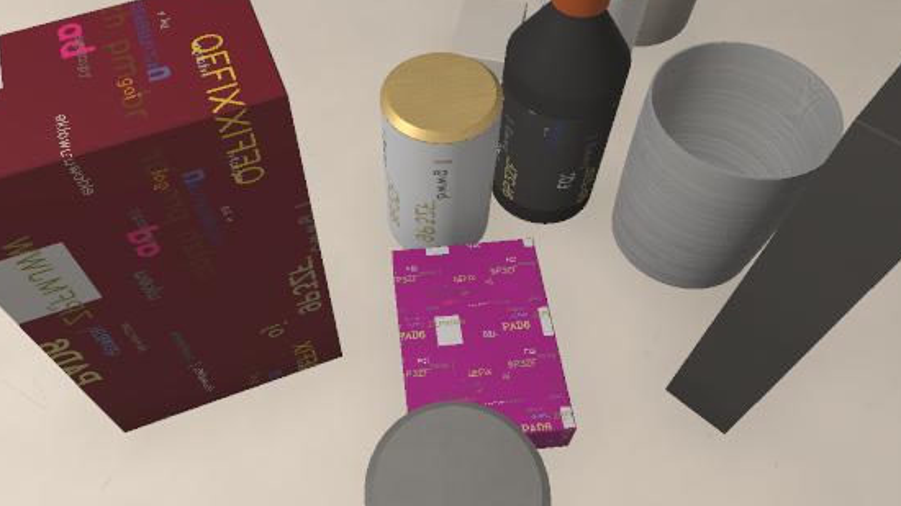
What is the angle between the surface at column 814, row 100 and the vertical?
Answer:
0 deg
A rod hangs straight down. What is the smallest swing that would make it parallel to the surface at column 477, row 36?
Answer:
90 deg
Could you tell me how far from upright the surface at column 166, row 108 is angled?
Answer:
90 deg
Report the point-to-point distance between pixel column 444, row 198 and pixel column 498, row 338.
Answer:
8.3cm
